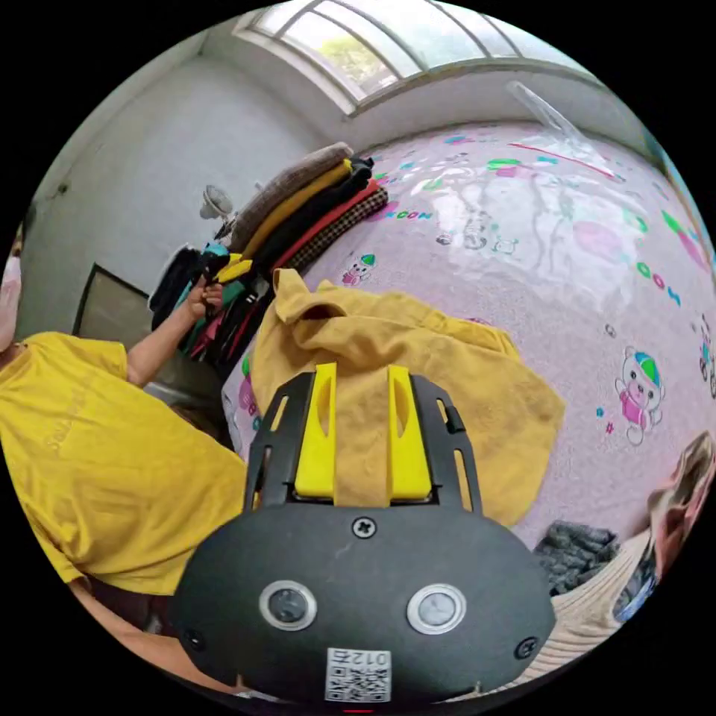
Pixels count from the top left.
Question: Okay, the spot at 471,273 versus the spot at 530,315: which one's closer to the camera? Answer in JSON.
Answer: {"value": "spot at 530,315"}

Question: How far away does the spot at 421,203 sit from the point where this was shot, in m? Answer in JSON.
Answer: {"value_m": 0.581}

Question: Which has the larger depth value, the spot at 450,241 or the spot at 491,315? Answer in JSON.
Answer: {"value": "spot at 450,241"}

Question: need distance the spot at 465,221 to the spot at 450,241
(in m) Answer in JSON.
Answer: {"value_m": 0.092}

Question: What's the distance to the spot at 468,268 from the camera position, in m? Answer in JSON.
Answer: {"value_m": 0.396}

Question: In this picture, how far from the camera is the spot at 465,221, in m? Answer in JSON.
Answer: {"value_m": 0.448}

